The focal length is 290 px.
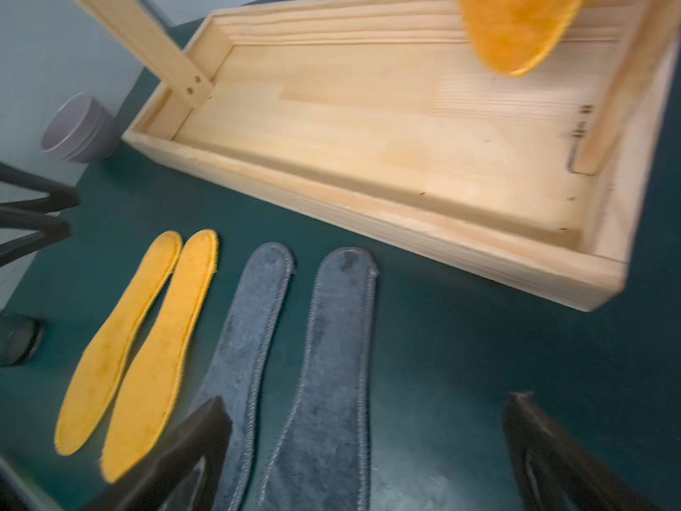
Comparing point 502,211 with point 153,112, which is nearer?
point 502,211

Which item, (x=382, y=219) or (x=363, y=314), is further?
(x=363, y=314)

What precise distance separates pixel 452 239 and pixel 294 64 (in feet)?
1.168

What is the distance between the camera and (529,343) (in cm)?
18.8

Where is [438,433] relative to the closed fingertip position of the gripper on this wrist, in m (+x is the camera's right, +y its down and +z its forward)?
(0.059, 0.064, 0.097)

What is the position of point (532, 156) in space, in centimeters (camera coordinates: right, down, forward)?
(16.0, -7.7, 22.5)

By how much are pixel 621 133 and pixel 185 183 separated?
0.465 m

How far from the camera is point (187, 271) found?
342 millimetres

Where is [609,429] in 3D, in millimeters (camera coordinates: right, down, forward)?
(157, 95, 157)

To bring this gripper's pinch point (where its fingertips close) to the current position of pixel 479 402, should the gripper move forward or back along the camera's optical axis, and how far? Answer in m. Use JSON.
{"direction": "forward", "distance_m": 0.093}

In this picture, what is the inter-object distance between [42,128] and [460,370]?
76.8 cm

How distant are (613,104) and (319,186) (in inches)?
7.81

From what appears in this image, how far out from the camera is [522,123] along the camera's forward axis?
0.239 meters

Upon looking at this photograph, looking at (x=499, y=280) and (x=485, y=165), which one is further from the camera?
(x=485, y=165)

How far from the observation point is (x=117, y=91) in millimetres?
630

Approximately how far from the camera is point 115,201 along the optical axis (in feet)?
1.555

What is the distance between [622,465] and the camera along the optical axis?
0.494 feet

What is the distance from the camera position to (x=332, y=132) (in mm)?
329

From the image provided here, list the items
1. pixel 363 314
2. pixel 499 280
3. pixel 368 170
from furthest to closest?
pixel 368 170 → pixel 363 314 → pixel 499 280

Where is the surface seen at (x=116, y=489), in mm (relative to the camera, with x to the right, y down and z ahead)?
(-46, 45, 64)

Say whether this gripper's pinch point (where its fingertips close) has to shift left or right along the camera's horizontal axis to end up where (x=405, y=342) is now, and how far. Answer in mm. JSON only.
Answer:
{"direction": "right", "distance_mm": 44}

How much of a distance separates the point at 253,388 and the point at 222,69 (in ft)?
1.521

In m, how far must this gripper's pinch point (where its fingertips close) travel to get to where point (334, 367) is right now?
0.141

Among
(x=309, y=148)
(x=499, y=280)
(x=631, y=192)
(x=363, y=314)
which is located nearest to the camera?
(x=631, y=192)

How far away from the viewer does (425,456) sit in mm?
191

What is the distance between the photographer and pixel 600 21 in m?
0.240

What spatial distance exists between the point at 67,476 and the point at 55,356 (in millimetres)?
147
